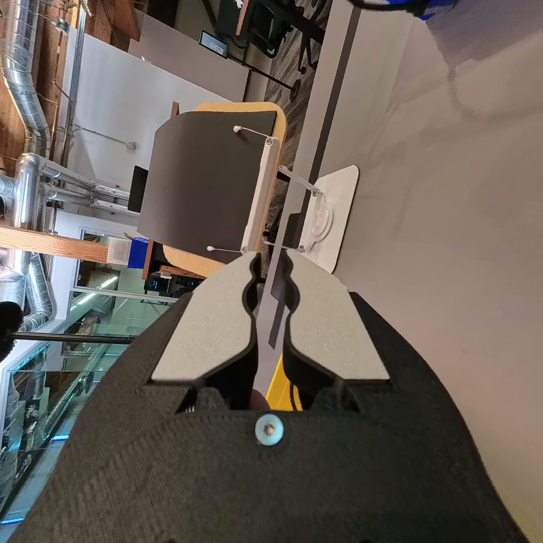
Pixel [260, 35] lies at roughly 226 cm from the camera.
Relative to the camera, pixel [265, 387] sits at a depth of 64 cm.
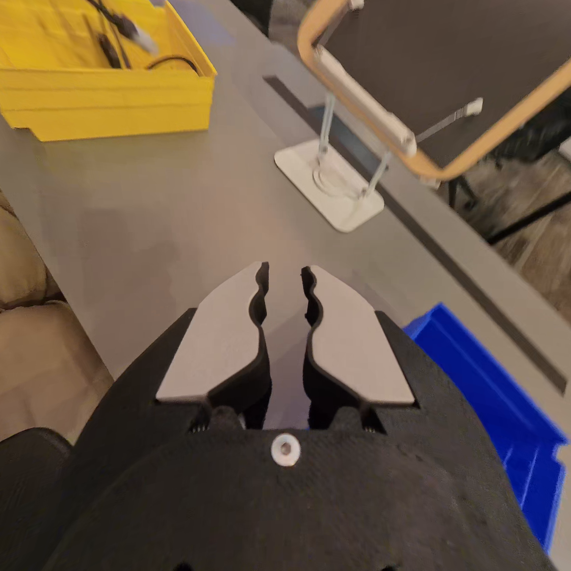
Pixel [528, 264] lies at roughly 185 cm from the camera.
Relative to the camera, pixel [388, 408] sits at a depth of 6 cm.
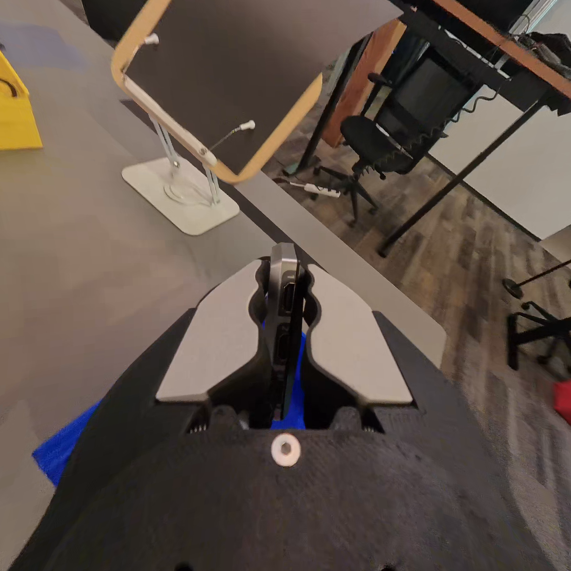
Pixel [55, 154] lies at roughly 49 cm from the camera.
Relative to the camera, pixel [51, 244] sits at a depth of 39 cm.
